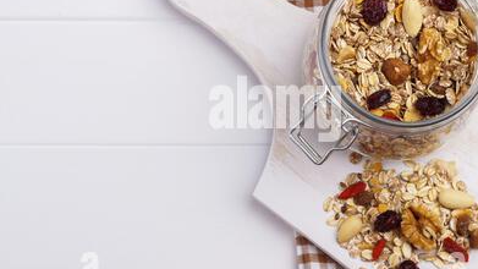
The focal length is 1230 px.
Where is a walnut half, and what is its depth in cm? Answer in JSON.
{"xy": [421, 226], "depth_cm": 69.3}
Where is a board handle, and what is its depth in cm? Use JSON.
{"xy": [237, 11], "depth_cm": 72.1}
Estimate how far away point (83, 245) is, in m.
0.732
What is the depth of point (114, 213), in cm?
73.3
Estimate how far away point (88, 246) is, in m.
0.731
